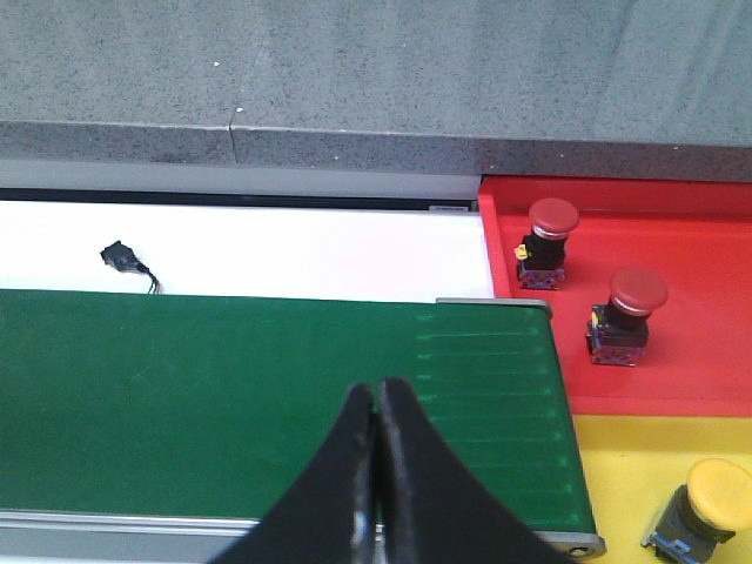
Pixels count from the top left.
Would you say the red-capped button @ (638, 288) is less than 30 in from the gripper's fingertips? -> Yes.
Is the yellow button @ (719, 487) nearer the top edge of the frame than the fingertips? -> No.
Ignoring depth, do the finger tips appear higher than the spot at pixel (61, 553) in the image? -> Yes.
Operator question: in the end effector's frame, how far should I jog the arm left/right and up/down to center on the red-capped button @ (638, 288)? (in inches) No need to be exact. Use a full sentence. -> Move the gripper 7 in to the right and 3 in down.
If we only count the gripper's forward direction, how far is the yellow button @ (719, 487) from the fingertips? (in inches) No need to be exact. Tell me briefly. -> Approx. 6 in.
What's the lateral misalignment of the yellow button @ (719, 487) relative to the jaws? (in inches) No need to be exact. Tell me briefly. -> Close to 7 in to the right.
